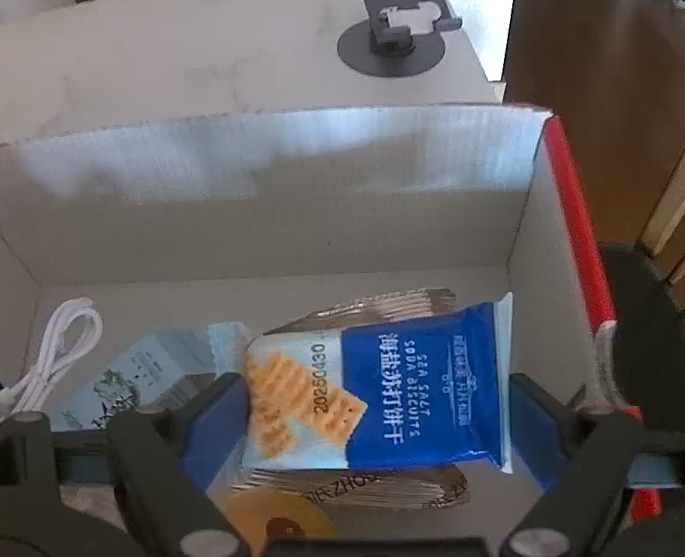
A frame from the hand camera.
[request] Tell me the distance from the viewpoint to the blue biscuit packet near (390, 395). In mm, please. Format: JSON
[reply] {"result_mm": 136}
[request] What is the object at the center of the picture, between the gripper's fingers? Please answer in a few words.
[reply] A packet of soda biscuits
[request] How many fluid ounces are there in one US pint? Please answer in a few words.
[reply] 16 US fluid ounces
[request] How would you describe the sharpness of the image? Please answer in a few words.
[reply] Somewhat soft and grainy
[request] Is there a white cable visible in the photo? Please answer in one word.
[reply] Yes
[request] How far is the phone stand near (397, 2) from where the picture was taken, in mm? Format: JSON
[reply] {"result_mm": 347}
